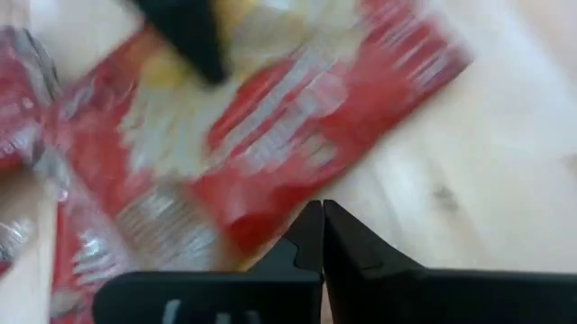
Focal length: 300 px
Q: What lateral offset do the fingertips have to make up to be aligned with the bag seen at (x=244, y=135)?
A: Left by 3.3 centimetres.
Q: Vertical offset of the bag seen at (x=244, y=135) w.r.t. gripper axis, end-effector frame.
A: Up by 2.0 centimetres.
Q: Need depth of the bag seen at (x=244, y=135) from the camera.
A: About 13.6 centimetres.
